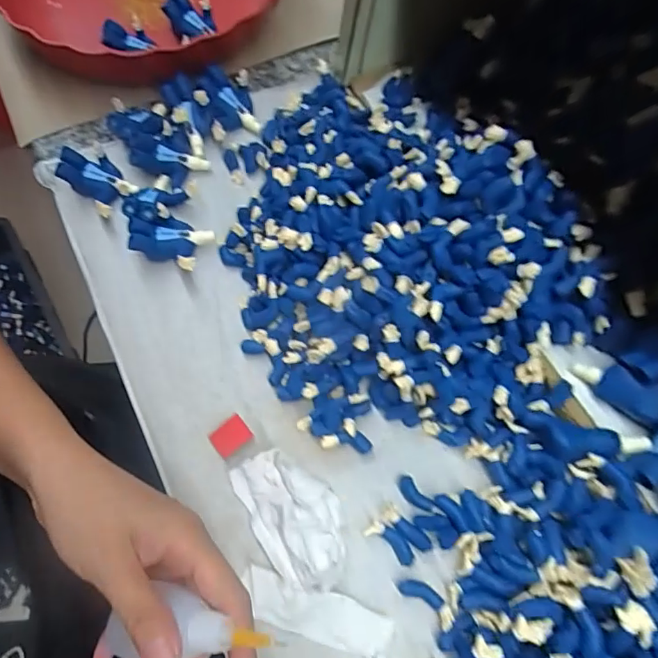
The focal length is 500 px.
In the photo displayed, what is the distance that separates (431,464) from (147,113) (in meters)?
0.315

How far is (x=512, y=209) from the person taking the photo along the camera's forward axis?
306mm

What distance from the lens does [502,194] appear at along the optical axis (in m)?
0.301

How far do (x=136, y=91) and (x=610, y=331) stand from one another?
1.231 feet

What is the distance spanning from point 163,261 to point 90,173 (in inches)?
3.31

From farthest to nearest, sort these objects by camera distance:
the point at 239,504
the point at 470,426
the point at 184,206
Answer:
the point at 184,206, the point at 470,426, the point at 239,504

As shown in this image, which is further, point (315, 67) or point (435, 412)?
point (315, 67)

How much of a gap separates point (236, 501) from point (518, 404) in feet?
0.554

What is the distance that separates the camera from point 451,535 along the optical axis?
28.2 centimetres

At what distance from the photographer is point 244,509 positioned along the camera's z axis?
276 millimetres

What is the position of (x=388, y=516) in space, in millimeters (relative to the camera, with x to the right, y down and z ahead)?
(30, 105, 281)

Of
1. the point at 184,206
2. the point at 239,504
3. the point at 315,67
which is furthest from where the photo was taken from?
the point at 315,67

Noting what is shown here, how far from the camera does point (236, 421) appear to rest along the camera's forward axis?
0.293 m

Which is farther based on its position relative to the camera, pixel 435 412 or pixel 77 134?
pixel 77 134

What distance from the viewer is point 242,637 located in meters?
0.189

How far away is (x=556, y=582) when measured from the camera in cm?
26.3

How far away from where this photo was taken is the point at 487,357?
1.014ft

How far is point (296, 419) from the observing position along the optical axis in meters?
0.303

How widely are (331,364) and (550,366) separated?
126 millimetres

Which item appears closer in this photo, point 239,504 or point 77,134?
point 239,504

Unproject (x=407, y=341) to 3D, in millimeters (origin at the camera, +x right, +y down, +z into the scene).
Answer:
(40, 9, 294)

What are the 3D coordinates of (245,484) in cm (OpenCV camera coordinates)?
(-4.9, 9.0, 27.8)

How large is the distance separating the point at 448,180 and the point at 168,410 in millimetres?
206
